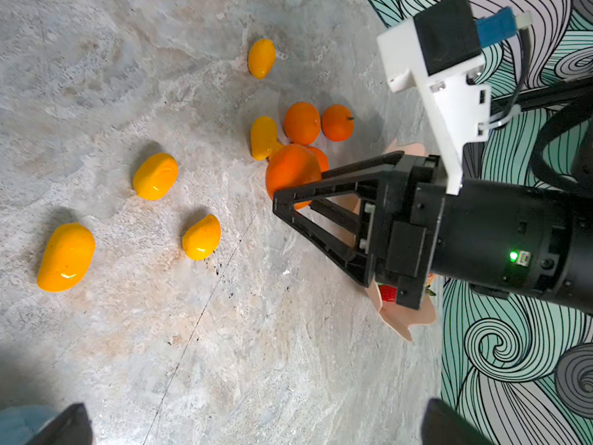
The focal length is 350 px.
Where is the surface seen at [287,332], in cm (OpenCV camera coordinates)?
(-1.2, 10.9, 37.0)

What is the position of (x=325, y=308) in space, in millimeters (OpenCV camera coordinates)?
(32, 98, 430)

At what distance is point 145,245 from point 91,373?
85mm

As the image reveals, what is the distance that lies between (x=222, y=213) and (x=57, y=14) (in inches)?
6.99

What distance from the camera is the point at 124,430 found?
0.230m

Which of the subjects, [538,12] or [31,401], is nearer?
[31,401]

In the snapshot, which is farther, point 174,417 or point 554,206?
point 174,417

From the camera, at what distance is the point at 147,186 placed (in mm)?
229

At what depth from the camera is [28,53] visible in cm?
19.0

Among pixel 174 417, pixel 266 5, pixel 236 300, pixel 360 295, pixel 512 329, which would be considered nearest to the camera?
pixel 174 417

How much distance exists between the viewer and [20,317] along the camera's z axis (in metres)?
0.184

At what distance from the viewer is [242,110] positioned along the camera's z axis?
32.9 centimetres

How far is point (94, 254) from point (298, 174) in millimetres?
145

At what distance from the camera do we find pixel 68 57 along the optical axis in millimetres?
208

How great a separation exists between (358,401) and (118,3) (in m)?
0.493

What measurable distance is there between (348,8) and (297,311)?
0.403 meters

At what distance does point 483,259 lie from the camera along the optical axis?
19.2 centimetres

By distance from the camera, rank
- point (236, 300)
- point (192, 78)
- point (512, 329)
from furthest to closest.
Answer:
point (512, 329) → point (236, 300) → point (192, 78)

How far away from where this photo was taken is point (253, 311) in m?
0.333

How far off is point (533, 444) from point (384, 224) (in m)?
0.754

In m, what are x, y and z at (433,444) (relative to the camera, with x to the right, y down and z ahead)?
(0.034, 0.053, 0.094)

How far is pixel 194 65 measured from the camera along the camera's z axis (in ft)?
0.940

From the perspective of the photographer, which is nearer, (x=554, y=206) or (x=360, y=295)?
(x=554, y=206)
